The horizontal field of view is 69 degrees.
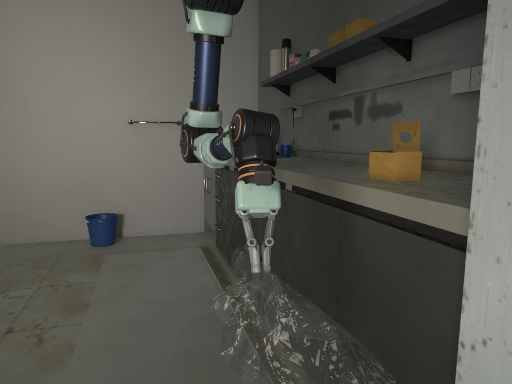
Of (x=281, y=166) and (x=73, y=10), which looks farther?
(x=73, y=10)

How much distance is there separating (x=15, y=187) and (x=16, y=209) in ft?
0.662

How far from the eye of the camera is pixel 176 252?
10.486ft

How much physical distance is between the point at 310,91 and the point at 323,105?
0.243 m

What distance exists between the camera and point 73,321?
197.2cm

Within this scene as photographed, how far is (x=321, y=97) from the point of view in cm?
249.3

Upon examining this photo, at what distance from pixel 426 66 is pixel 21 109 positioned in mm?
3292

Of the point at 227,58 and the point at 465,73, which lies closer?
the point at 465,73

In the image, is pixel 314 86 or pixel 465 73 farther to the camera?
pixel 314 86

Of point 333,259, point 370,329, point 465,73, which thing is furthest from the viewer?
point 465,73

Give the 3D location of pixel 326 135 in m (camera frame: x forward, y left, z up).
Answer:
(2.483, -0.469, 0.376)

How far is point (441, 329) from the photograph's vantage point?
0.770 m

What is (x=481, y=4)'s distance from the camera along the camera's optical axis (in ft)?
4.111

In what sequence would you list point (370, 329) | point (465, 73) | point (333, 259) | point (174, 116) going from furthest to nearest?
point (174, 116), point (465, 73), point (333, 259), point (370, 329)

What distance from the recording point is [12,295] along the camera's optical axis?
2.295 m

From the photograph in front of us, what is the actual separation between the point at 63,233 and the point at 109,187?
1.979 ft

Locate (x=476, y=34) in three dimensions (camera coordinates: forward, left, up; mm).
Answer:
(1355, -801, 572)

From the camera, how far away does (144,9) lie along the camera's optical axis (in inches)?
137.30

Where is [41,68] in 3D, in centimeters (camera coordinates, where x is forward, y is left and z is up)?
(331.0, 190.2, 109.5)

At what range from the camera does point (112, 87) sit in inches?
137.62

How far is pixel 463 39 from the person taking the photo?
141.0cm

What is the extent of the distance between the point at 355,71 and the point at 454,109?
785 millimetres

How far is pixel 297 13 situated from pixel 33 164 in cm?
264.7
